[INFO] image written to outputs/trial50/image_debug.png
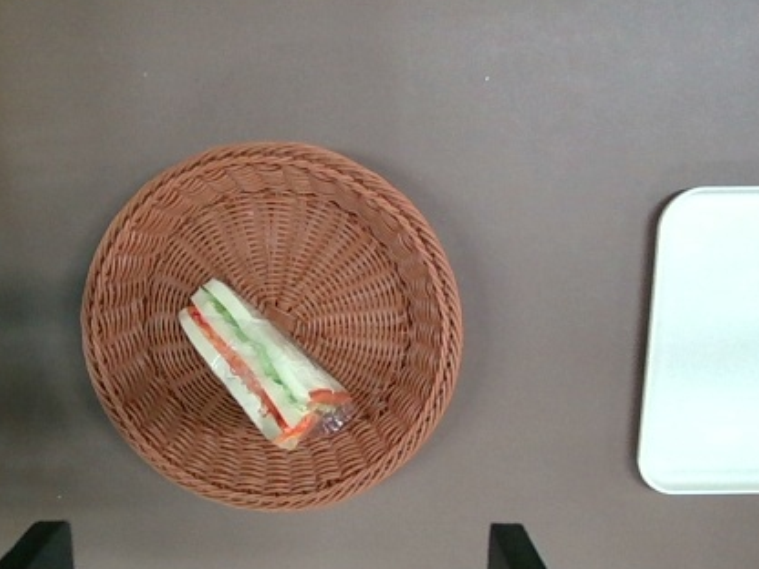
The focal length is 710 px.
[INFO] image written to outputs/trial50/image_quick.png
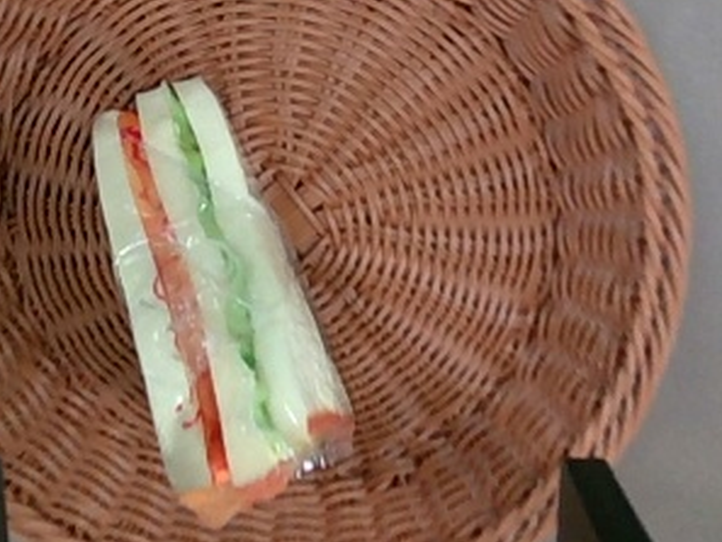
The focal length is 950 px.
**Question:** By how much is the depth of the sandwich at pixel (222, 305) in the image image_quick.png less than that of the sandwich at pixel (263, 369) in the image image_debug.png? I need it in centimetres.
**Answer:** 21.4

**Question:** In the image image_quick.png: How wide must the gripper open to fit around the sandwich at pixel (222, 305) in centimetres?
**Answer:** 5.4

